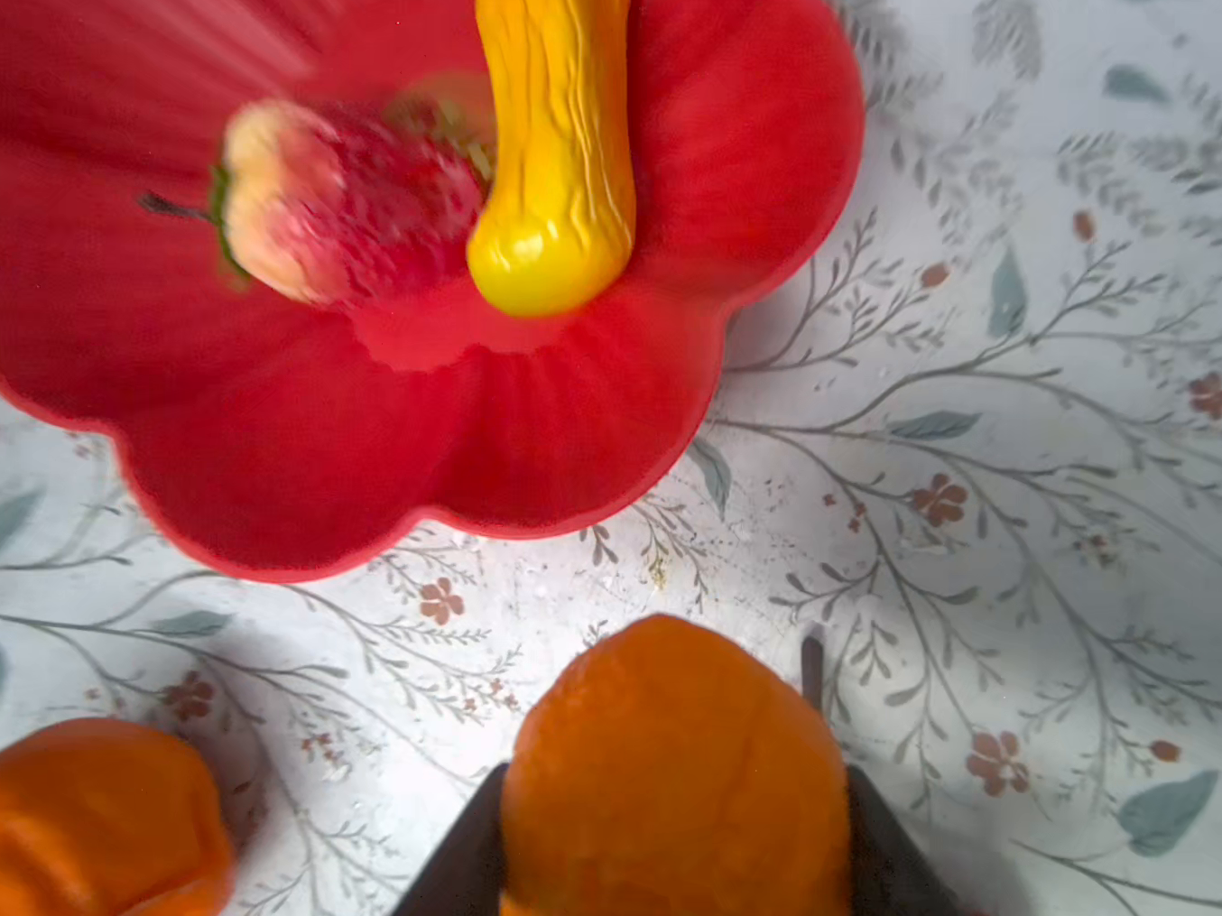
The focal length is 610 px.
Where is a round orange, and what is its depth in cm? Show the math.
Pixel: (672, 793)
Opposite edges: (502, 813), (847, 813)
Span in pixels = 847 - 502 = 345 px
True span: about 4.5 cm
Depth = focal length * true span / span in pixels = 610 * 4.5 / 345 = 8.0 cm
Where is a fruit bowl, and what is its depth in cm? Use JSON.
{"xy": [300, 429], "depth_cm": 18.1}
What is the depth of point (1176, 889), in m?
0.178
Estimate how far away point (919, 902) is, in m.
0.071
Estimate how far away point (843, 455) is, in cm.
19.5
